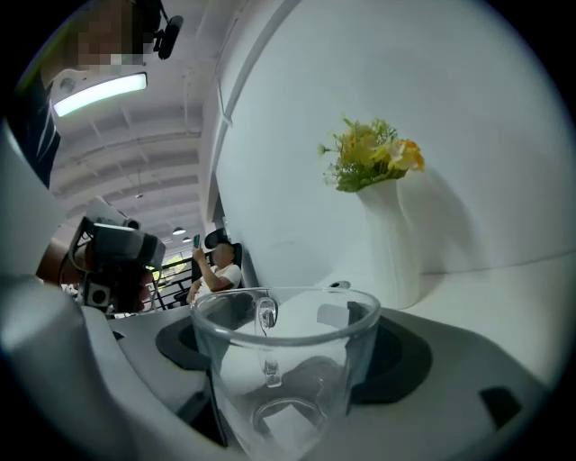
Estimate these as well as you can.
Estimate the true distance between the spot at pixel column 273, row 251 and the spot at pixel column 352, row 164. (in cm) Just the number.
73.6
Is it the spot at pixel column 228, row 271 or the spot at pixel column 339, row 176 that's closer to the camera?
spot at pixel column 339, row 176
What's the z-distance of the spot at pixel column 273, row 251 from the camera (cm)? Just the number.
86.1
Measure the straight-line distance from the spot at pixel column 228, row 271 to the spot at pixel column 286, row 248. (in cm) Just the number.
63.6
